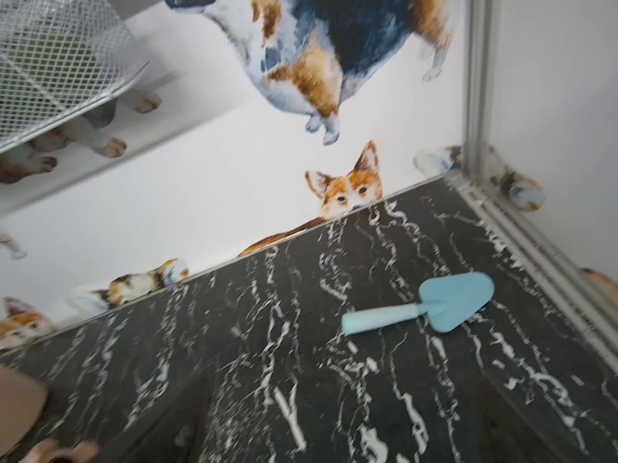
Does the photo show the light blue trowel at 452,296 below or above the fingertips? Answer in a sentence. The light blue trowel at 452,296 appears above the fingertips in the photo.
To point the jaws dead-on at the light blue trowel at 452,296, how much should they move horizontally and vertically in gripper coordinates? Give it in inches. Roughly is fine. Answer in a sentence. The alignment correction needed for the light blue trowel at 452,296 in the gripper frame is 6 inches to the right and 5 inches down.
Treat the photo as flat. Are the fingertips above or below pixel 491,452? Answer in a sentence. In the photo, the fingertips are above pixel 491,452.
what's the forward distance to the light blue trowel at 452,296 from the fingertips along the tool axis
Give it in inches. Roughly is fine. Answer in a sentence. Along the tool axis, the light blue trowel at 452,296 sits beyond the tool tip by 8 inches.
